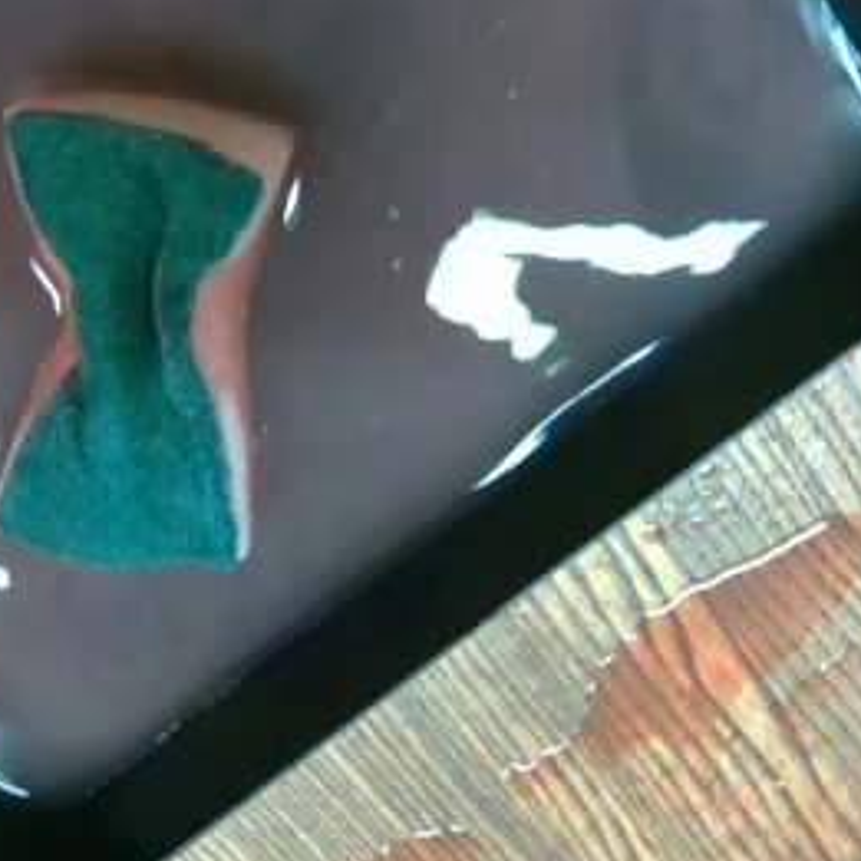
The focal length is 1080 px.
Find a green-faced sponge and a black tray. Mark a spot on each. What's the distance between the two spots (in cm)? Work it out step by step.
Green-faced sponge: at (150, 173), depth ≈ 20.1 cm
Black tray: at (18, 859), depth ≈ 24.4 cm
Offset across the image ≈ 15.4 cm
Depth offset = 24.4 - 20.1 = 4.3 cm
Total distance = √(offset across the image² + depth offset²) = √(15.4² + 4.3²) = 16.0 cm
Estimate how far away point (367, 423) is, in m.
0.241
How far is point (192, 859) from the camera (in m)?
0.279
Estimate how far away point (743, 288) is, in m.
0.237
